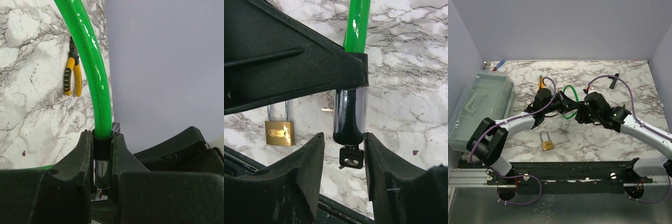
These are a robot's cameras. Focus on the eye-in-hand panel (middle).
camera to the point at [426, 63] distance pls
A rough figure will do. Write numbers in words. two hundred fifty-three millimetres
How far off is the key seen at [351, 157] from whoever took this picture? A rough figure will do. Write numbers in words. one hundred twenty-nine millimetres
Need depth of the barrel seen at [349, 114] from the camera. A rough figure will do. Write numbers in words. one hundred fourteen millimetres
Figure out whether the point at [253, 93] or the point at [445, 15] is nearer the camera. the point at [253, 93]
